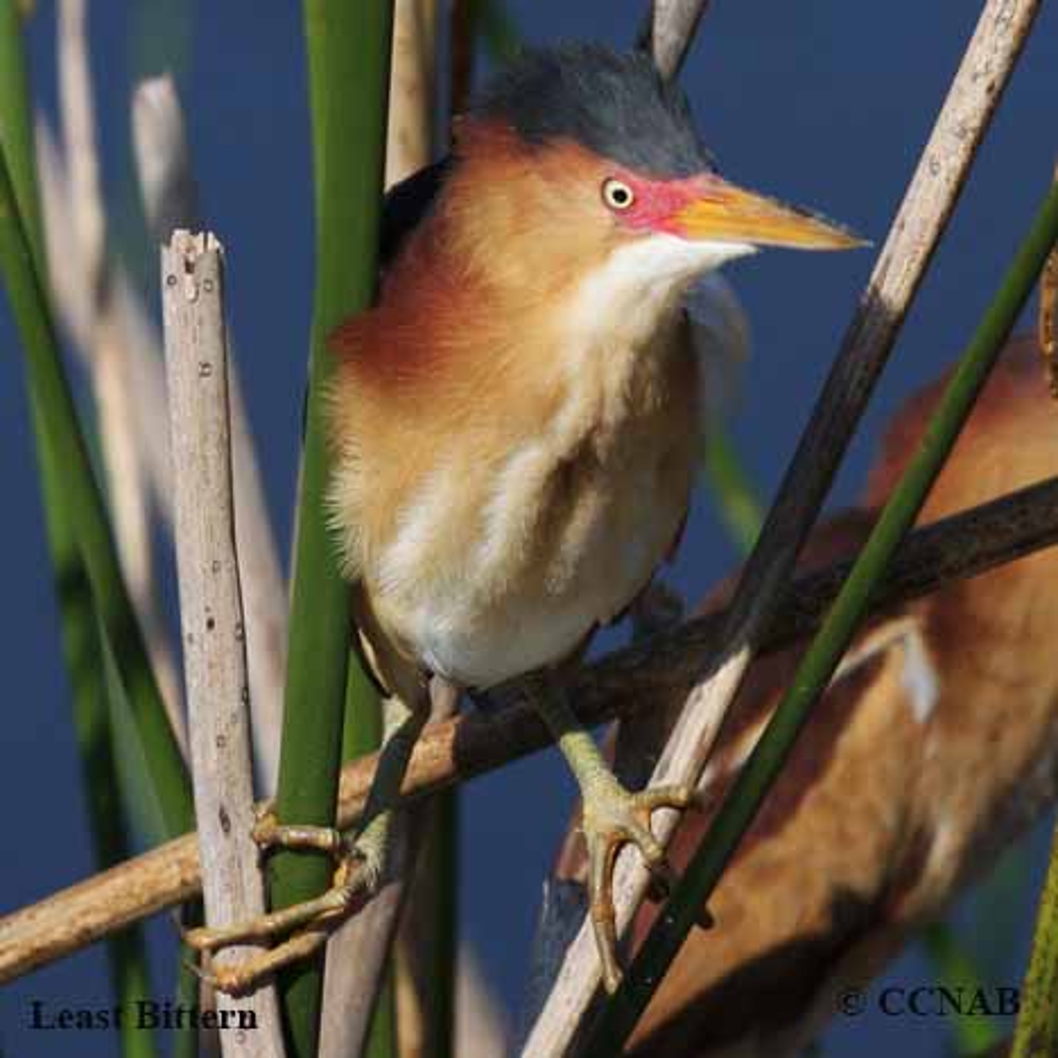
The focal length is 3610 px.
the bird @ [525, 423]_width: 3 inches.
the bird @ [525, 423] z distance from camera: 29 inches.
